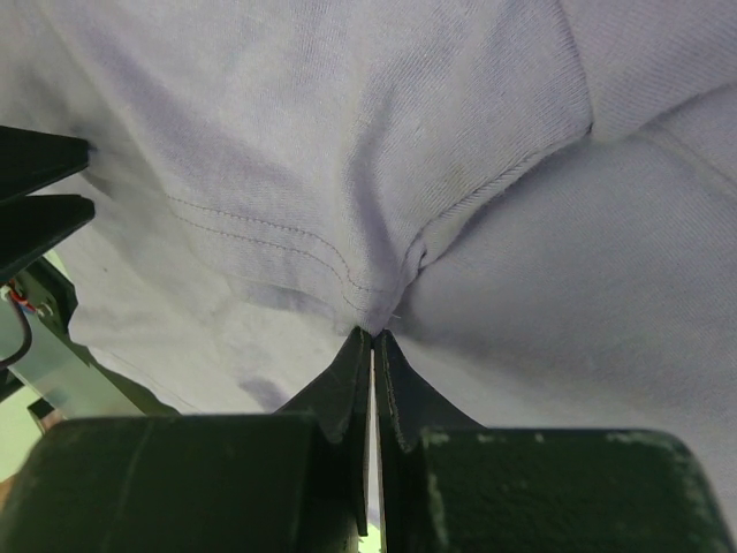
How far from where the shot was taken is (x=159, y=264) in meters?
0.226

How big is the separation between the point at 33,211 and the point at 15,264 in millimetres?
28

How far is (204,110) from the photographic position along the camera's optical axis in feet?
0.481

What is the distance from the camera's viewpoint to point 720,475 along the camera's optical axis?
0.118 metres

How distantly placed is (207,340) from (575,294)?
195 mm

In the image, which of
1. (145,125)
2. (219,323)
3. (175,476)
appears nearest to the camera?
(175,476)

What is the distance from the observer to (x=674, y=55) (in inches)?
2.76

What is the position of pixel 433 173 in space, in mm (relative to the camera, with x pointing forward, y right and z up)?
(108, 13, 26)

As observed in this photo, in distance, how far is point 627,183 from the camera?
91mm

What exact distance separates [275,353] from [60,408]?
63.6 centimetres

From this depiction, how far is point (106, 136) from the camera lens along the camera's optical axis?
0.616ft

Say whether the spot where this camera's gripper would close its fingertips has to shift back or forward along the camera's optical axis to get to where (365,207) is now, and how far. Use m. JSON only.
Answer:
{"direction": "back", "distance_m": 0.027}

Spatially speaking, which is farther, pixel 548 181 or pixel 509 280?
pixel 509 280

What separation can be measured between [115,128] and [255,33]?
9.7 cm

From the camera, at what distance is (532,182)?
0.333 ft

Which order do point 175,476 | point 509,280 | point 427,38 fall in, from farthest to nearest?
point 509,280 > point 427,38 > point 175,476

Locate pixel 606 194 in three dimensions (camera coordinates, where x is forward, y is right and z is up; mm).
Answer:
(94, 48, 19)

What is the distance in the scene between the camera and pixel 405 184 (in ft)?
0.376

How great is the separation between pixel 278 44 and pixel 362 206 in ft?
0.156

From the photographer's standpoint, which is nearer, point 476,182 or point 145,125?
point 476,182

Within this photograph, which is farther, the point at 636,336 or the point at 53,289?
the point at 53,289

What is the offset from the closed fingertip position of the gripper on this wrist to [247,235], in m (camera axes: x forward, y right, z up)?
(0.013, -0.045, 0.035)

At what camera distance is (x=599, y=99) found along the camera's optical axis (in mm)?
78

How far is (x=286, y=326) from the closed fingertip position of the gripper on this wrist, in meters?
0.058

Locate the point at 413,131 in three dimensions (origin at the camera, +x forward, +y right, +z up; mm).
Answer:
(106, 9, 36)

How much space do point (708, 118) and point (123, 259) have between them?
262 millimetres

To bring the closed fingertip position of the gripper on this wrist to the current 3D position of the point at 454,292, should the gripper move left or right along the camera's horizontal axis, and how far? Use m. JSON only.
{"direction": "right", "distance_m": 0.024}
